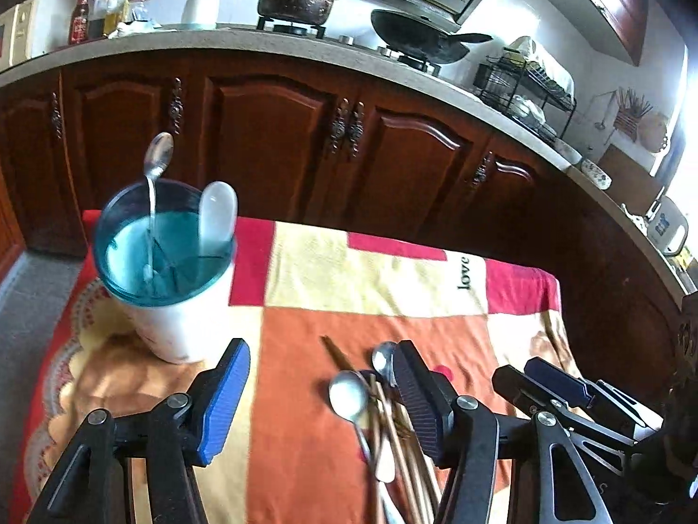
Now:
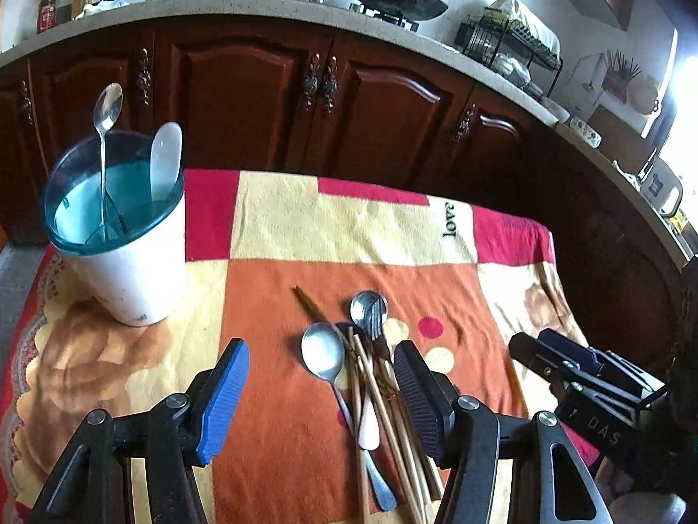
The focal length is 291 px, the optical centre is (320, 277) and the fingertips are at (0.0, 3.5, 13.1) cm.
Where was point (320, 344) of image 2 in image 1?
[346, 390]
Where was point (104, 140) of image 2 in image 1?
[153, 188]
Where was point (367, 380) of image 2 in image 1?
[385, 421]
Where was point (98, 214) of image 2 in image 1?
[143, 257]
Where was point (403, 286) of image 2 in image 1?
[420, 337]
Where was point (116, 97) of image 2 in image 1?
[166, 147]
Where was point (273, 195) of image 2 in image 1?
[306, 248]
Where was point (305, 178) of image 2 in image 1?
[336, 232]
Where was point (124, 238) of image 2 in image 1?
[179, 296]
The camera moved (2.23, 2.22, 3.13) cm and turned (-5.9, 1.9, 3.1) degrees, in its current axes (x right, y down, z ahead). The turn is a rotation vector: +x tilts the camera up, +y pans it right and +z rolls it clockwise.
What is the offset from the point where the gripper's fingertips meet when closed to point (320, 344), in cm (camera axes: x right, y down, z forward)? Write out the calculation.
In image 1: (346, 390)
Lens distortion: too large to triangulate
Depth ≈ 25.5 cm
Right of the camera ≈ 0.1 cm
Down from the camera ≈ 6.0 cm
From the fingertips = (right, down, depth) - fingertips = (0.1, 6.0, 25.5) - (0.0, 3.5, 13.1) = (0.1, 2.5, 12.4) cm
If I closed now, would that point be between the fingertips? no
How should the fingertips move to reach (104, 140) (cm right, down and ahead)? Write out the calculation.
In image 1: (153, 188)
Lens distortion: too large to triangulate
Depth ≈ 17.3 cm
Right of the camera ≈ -18.1 cm
Down from the camera ≈ -11.5 cm
From the fingertips = (right, down, depth) - fingertips = (-18.1, -11.5, 17.3) - (0.0, 3.5, 13.1) = (-18.1, -15.0, 4.2) cm
If I closed now, would that point be between the fingertips? no
